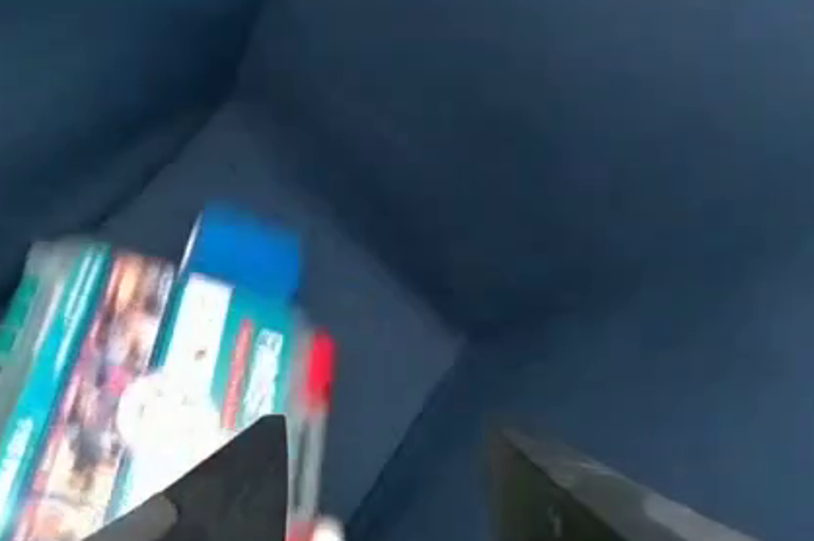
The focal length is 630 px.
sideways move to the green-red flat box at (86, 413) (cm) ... 9.8 left
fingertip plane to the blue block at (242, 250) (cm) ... 20.0
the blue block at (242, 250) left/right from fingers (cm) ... 5.5 left
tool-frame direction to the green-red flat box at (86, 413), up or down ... down
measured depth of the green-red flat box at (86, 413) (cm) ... 22.2
